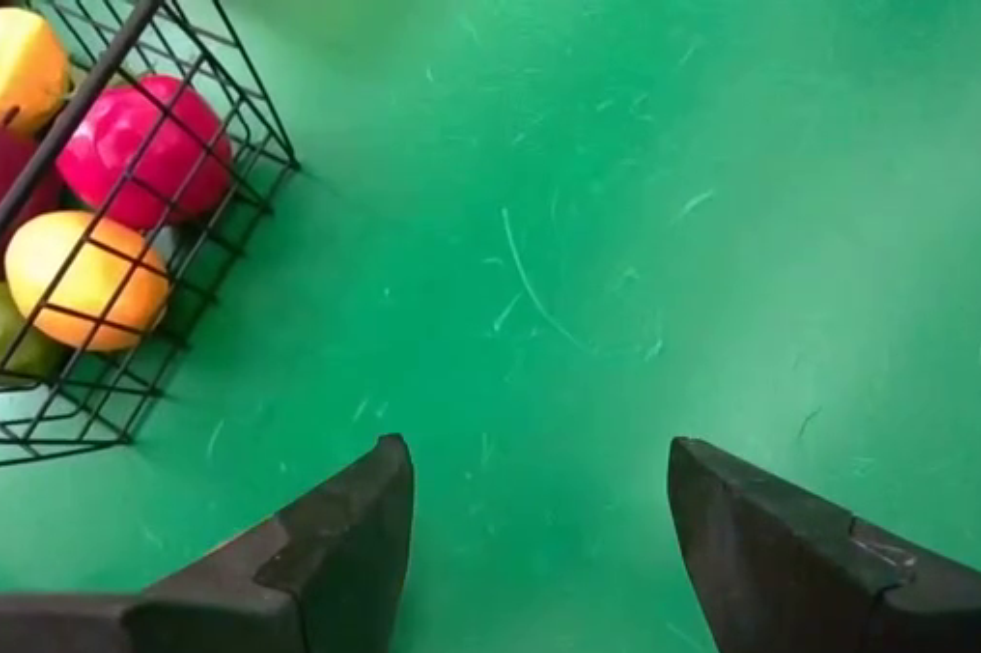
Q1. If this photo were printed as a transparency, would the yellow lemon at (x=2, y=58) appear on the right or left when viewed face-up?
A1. Left.

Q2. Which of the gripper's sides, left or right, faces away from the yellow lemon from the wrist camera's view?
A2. Right.

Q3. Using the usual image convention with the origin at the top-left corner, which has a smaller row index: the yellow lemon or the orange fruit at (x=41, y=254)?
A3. The yellow lemon.

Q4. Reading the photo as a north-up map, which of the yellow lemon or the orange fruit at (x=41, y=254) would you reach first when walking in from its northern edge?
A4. The yellow lemon.

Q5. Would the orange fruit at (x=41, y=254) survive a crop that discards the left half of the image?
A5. No.

